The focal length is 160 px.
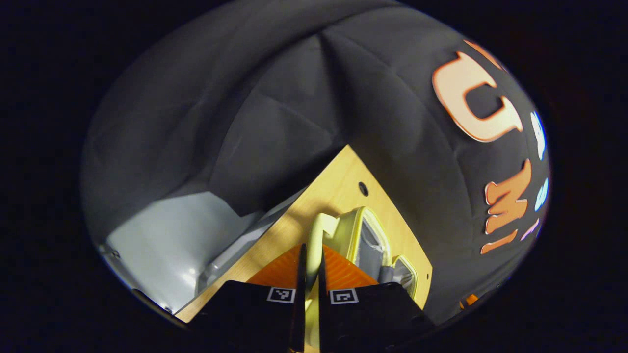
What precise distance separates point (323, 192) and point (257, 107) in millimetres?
401

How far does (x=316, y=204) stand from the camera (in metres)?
0.33

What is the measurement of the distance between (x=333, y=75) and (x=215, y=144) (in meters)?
0.55

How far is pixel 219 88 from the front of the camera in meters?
0.31

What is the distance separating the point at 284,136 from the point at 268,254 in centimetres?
49.1

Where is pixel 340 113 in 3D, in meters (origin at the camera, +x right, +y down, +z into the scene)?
(0.098, -0.269, 0.508)

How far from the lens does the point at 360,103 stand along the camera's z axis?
44.8cm

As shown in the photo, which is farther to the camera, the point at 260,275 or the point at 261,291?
the point at 260,275

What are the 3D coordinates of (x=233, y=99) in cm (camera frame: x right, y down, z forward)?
(-25.9, -29.5, 39.8)

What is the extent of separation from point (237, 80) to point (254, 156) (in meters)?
0.37

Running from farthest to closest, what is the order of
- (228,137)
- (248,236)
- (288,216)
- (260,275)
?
(248,236) → (228,137) → (288,216) → (260,275)

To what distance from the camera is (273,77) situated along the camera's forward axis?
38.8 centimetres

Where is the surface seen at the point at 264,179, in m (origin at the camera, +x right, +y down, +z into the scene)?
(-0.237, 0.001, 0.737)

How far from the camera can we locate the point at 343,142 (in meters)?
0.60

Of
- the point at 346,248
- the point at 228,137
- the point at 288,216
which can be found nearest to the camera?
the point at 346,248

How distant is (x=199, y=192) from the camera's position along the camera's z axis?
0.88 m

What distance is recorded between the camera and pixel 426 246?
64.8 centimetres

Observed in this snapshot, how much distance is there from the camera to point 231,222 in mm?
971

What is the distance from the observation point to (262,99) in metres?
0.45

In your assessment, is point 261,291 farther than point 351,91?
No

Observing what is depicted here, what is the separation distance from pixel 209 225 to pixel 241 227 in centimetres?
24.0

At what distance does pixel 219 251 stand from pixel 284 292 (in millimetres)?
1081

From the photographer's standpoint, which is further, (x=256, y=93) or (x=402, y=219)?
(x=402, y=219)
